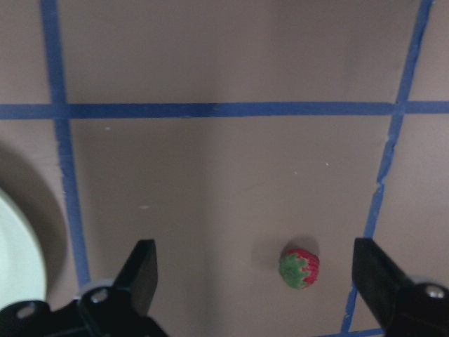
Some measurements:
jaw tips to the plate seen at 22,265 forward along the approach axis	0.06 m
Fingers up or down in cam image for the plate	down
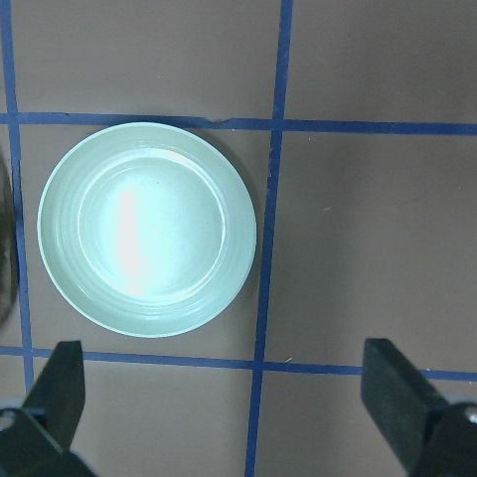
jaw tips to the plate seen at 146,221 forward along the approach axis	0.28 m
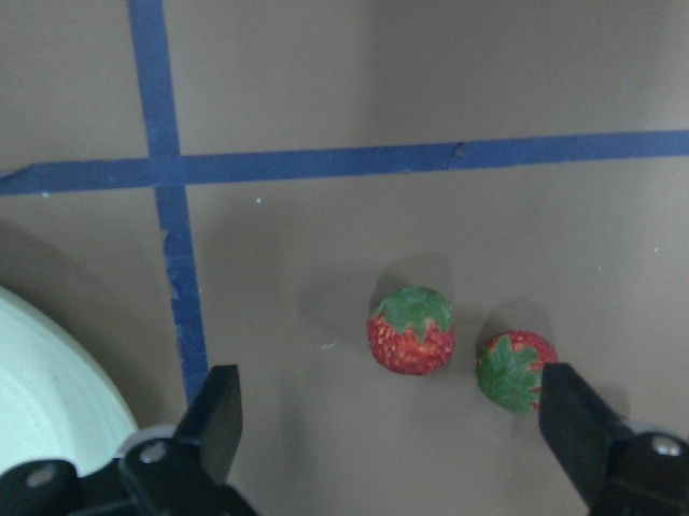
jaw tips to the green leafy cap seen at 415,306 forward along the approach axis	0.02 m
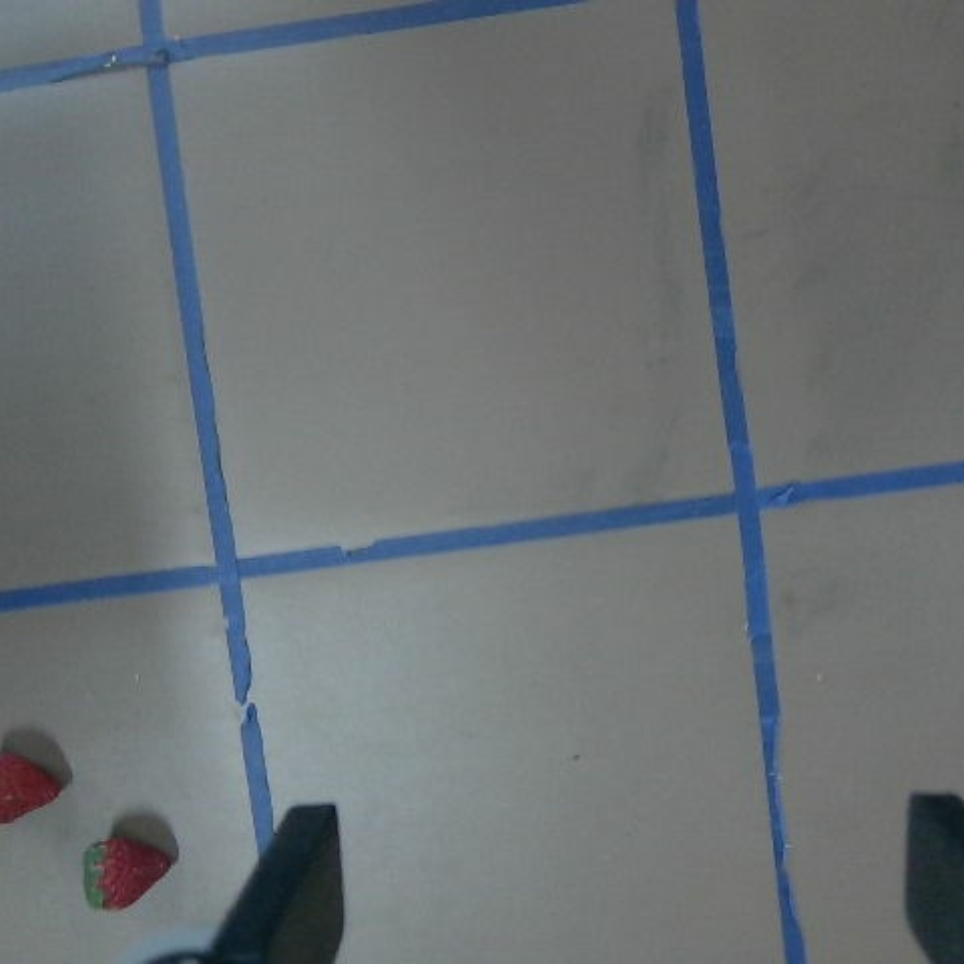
jaw tips to the strawberry seen at 7,784 forward along the approach axis	0.25 m
